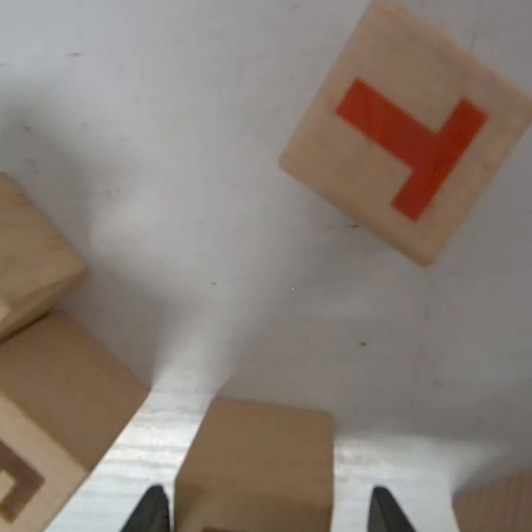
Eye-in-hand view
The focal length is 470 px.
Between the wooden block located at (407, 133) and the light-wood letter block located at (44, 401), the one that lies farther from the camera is the light-wood letter block.
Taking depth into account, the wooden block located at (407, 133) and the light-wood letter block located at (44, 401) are 83 millimeters apart.
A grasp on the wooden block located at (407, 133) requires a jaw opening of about 29 millimeters.
